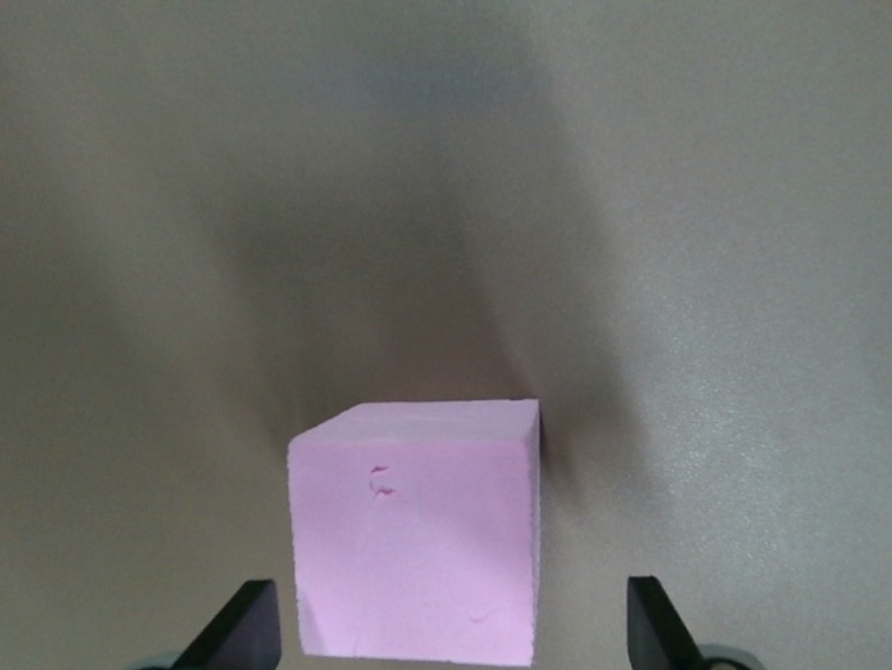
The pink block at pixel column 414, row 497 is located 1.5in from the end effector's fingertips.
